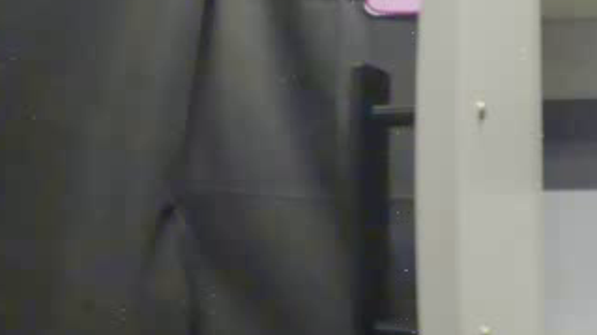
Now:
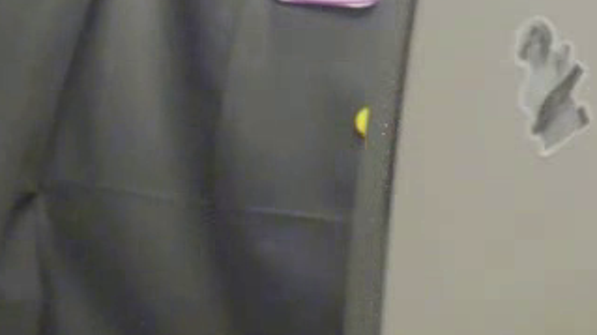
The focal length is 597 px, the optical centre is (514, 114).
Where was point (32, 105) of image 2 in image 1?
[161, 128]
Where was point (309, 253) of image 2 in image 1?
hidden
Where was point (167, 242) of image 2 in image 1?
[300, 234]
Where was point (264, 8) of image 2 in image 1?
[360, 23]
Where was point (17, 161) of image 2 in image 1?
[154, 178]
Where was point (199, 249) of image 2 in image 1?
[330, 237]
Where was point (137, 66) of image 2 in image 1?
[253, 85]
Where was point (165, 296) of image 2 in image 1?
[302, 282]
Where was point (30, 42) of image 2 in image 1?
[152, 73]
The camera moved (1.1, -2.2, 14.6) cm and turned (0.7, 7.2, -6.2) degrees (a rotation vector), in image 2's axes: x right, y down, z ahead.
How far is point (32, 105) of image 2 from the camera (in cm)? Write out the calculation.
Same point in image 1: (161, 128)
Lens distortion: too large to triangulate
Depth: about 76.6 cm
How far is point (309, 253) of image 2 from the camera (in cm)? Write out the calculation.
Same point in image 1: hidden, so can't triangulate
Depth: about 89.0 cm
